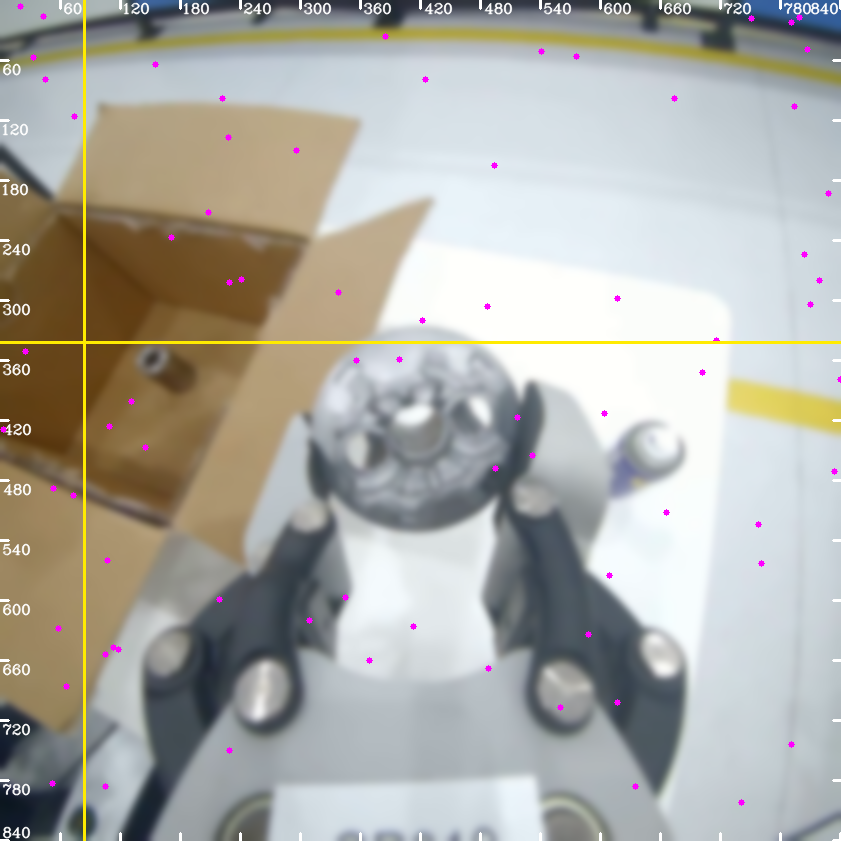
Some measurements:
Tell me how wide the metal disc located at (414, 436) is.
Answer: 5.3 cm
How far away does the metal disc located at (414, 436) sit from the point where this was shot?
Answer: 10.6 cm
